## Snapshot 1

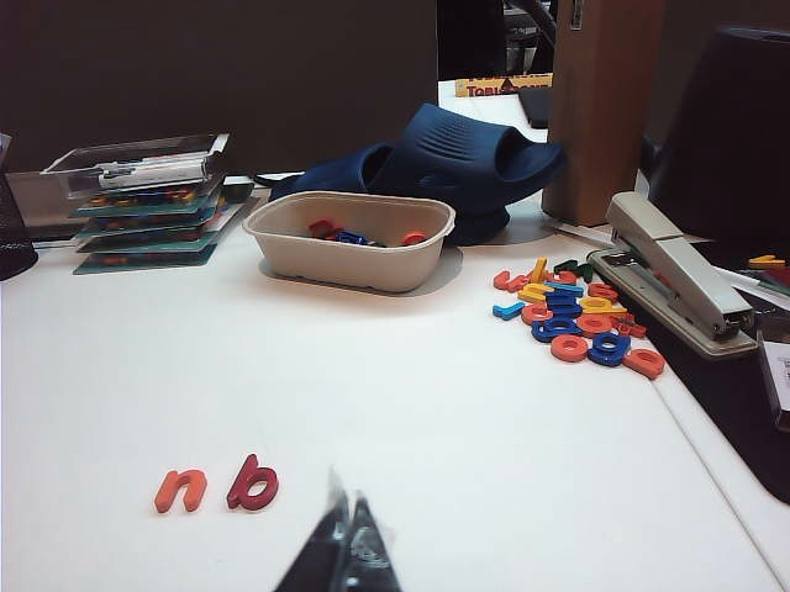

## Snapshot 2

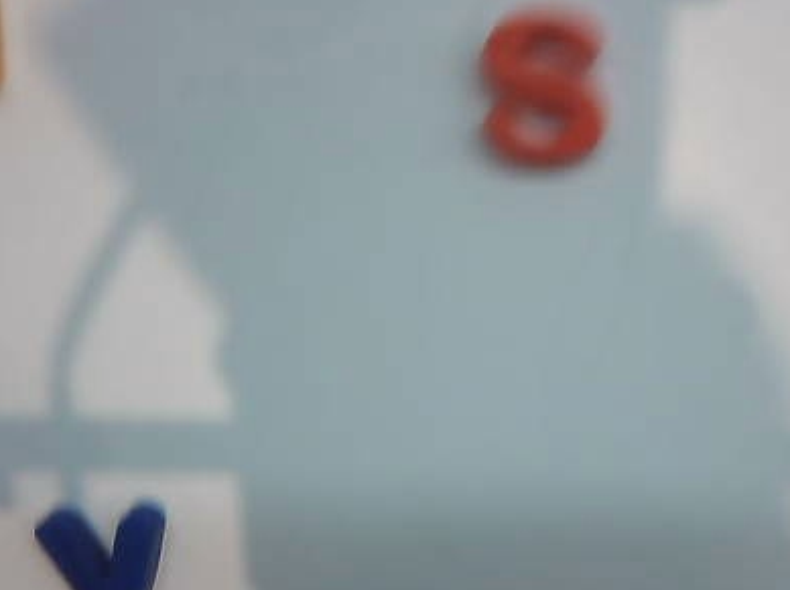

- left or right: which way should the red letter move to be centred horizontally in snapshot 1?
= right
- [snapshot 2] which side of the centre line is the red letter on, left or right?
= right
